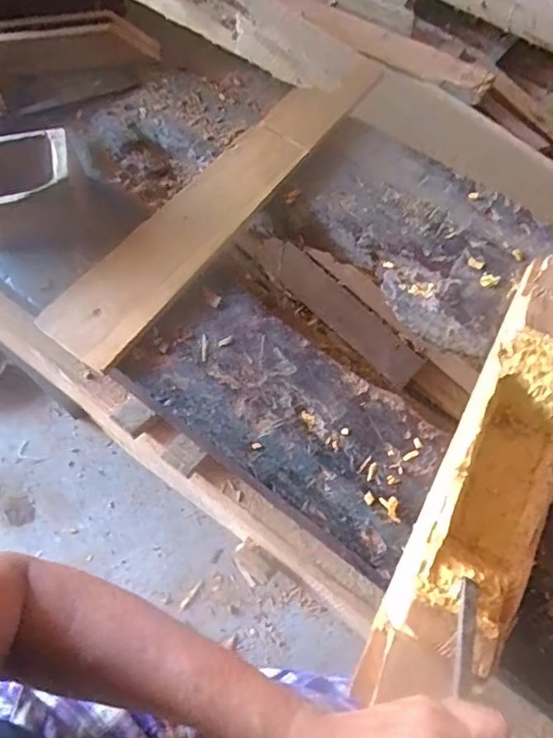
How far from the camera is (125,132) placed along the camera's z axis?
25.64 inches

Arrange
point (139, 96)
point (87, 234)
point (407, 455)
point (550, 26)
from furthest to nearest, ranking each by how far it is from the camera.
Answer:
point (550, 26)
point (139, 96)
point (87, 234)
point (407, 455)

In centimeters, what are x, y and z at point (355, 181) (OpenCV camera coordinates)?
(8.3, -19.9, 59.5)

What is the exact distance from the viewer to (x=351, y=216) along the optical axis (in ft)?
1.92

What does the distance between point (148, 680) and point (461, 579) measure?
216 millimetres

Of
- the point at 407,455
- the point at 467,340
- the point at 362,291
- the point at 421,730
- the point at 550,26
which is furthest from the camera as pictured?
the point at 550,26

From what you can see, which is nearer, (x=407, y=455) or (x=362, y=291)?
(x=407, y=455)

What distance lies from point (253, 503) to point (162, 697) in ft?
0.70

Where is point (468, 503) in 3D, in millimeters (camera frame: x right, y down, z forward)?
(150, 106, 439)

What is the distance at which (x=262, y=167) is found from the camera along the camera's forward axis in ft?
1.92

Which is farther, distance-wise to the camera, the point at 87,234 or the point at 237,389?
the point at 87,234

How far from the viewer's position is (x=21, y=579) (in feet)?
1.13

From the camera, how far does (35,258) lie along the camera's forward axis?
573 mm

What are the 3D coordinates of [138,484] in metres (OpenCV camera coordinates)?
(-0.282, 0.235, 1.145)

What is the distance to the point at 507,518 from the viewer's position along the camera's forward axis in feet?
1.43

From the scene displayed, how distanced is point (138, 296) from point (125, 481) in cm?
71.5

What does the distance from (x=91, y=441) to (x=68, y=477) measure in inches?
3.41

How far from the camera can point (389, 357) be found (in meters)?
0.99

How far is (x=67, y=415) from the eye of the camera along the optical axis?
4.041ft

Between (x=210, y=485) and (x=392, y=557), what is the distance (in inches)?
7.35

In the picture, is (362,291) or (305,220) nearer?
(305,220)

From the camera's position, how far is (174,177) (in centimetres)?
64.1

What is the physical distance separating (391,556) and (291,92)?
50.5cm
